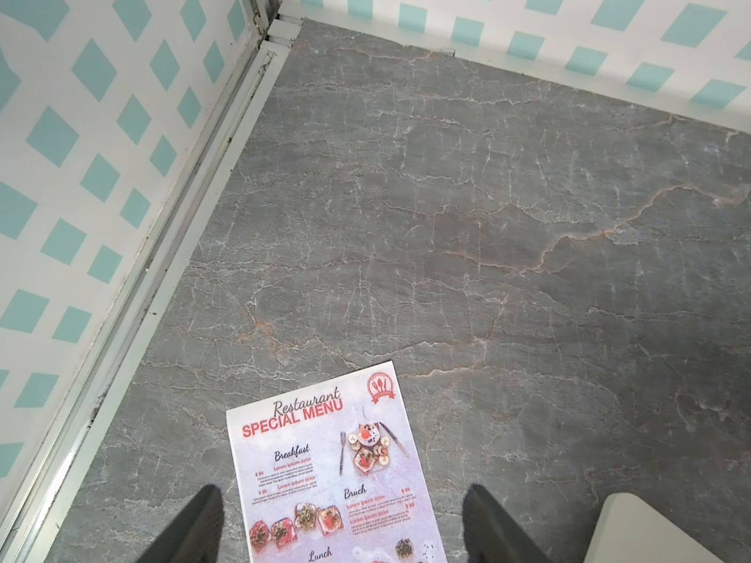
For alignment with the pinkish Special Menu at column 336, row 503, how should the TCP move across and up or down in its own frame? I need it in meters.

0.001 m to the left, then 0.158 m down

